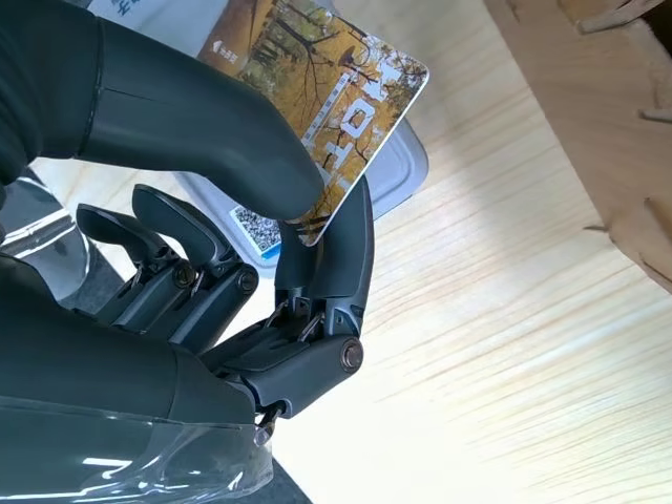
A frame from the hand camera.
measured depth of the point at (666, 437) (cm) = 24
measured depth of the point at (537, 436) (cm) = 24
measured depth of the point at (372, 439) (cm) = 26
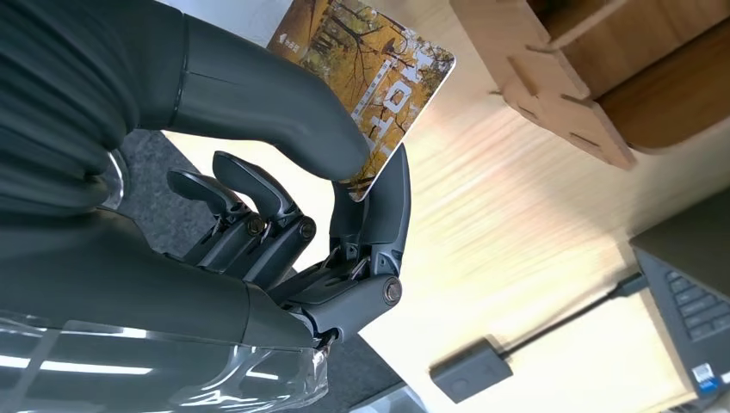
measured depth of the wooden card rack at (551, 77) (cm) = 16
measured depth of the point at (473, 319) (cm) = 35
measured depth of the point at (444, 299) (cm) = 34
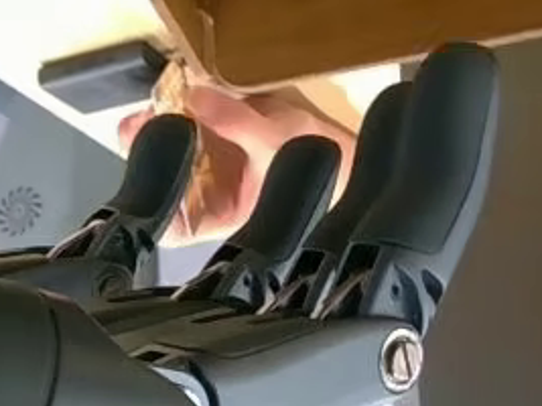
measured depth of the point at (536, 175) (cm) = 32
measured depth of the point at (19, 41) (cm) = 46
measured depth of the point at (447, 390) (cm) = 29
